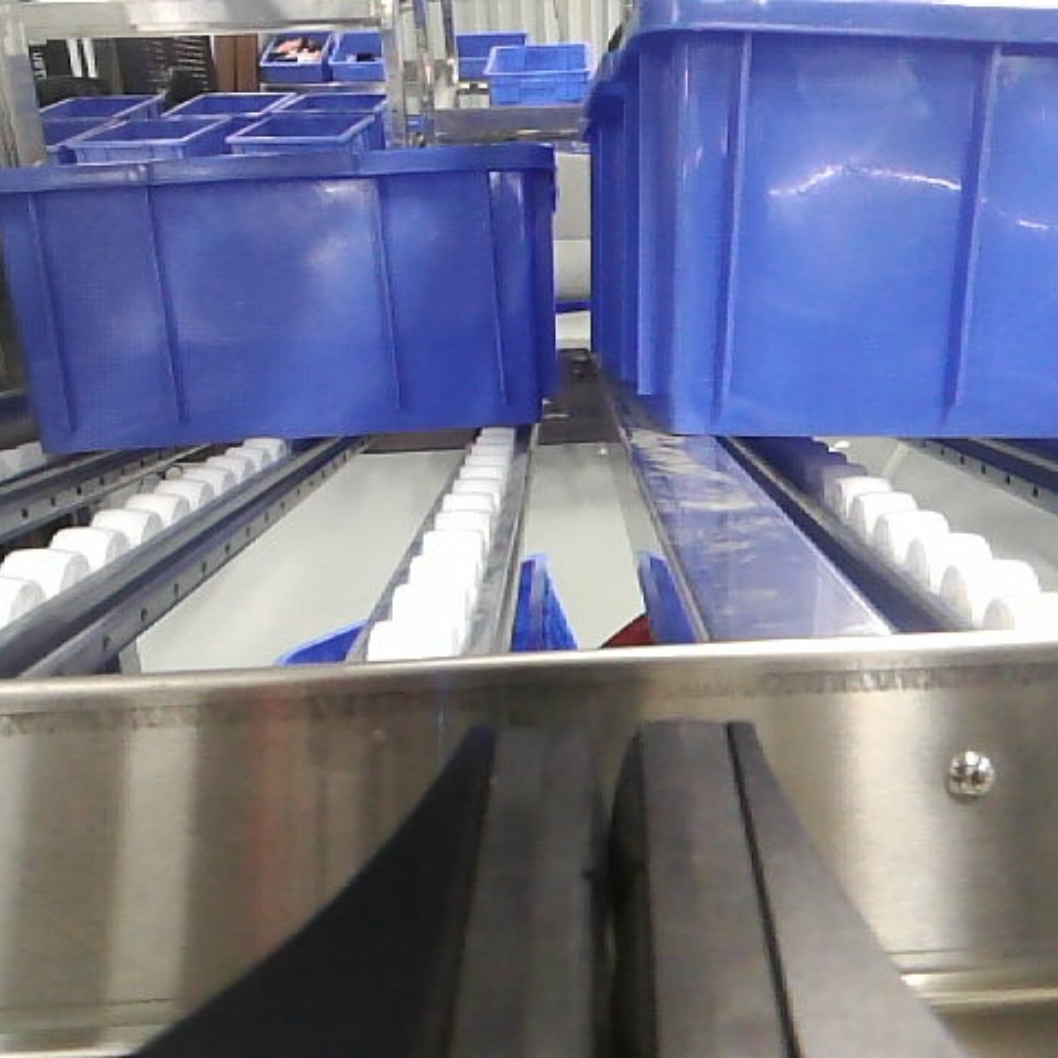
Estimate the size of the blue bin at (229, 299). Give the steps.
True span: about 32.5 cm
Edge pixels: (16, 311), (551, 281)
Span in the image = sqrt((551 - 16)^2 + (311 - 281)^2) = 536 px
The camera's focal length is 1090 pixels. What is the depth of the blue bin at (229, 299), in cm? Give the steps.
Depth = focal length * true span / span in the image = 1090 * 32.5 / 536 = 66.1 cm
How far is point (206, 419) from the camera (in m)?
0.687
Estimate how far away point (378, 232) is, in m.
0.662
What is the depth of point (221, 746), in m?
0.205
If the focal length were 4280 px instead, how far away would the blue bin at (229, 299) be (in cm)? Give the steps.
Depth = focal length * true span / span in the image = 4280 * 32.5 / 536 = 259.5 cm
